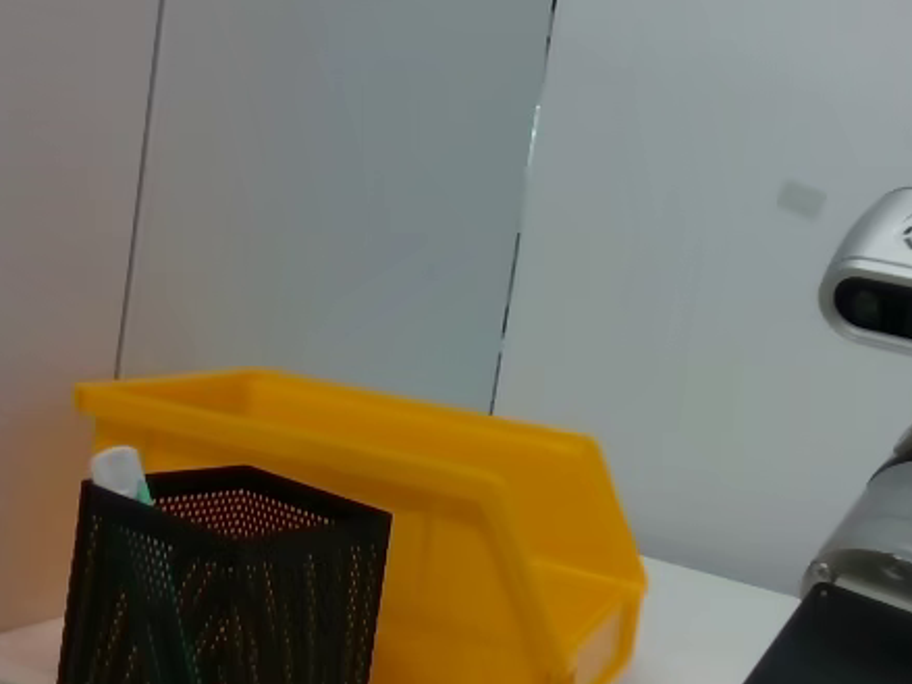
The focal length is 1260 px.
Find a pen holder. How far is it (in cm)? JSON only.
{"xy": [219, 647], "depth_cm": 36.7}
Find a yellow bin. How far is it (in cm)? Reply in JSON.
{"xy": [437, 539], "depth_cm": 46.2}
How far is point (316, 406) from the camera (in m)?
0.62
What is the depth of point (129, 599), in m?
0.39
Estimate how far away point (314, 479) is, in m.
0.48
